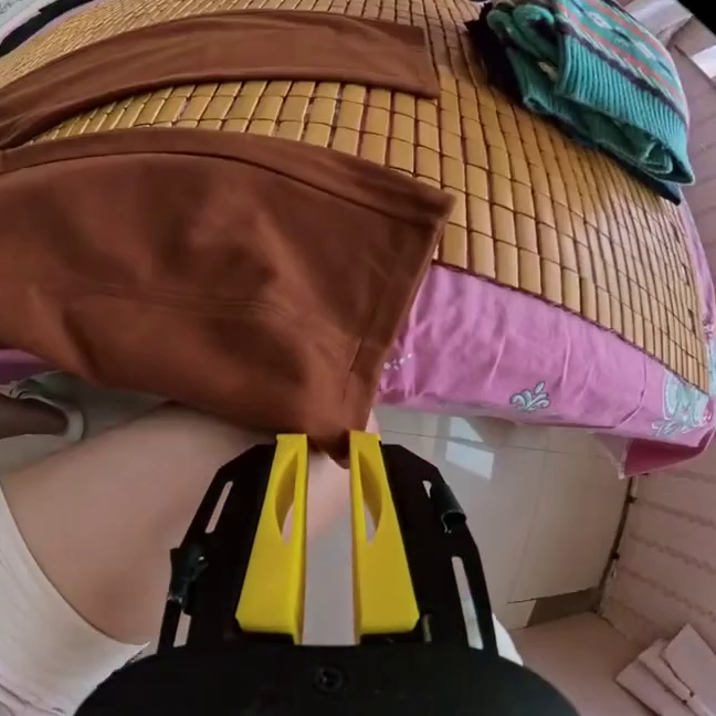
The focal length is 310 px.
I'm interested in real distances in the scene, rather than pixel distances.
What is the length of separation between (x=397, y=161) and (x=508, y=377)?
185 millimetres

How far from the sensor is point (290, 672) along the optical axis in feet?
0.106

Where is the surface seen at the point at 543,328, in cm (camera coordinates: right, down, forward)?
(14.3, -2.9, 22.2)

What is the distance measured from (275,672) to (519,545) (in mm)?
964

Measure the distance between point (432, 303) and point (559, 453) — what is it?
2.680ft

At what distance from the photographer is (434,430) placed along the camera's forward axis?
695 millimetres

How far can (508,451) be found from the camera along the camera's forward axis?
0.731m

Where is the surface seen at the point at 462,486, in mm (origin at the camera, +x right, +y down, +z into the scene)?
(267, 306, 702)

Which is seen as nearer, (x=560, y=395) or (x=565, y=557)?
(x=560, y=395)

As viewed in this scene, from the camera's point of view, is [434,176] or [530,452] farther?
[530,452]

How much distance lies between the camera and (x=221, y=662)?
3.2 cm

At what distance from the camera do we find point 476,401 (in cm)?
24.2

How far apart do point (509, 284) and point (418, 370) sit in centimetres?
9.7

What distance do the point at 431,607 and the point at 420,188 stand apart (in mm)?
220

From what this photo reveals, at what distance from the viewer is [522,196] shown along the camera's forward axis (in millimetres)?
241

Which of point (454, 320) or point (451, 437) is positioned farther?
point (451, 437)

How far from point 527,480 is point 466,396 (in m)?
0.691

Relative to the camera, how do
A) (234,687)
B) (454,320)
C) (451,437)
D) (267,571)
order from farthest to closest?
1. (451,437)
2. (454,320)
3. (267,571)
4. (234,687)

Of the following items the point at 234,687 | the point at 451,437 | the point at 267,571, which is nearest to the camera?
the point at 234,687

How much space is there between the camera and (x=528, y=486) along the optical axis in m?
0.735

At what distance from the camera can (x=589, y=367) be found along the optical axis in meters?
0.229

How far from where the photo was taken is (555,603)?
0.733m

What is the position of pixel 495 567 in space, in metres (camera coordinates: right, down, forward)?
(0.414, 0.566, 0.699)
